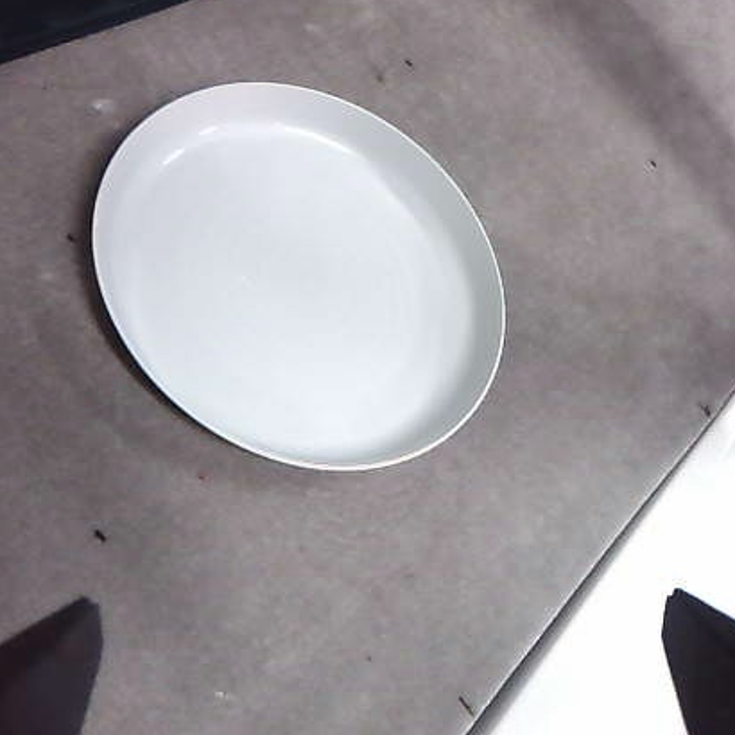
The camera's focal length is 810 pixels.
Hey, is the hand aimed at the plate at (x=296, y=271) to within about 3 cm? nope
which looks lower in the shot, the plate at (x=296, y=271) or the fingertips the fingertips
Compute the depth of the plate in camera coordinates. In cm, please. 36.4 cm
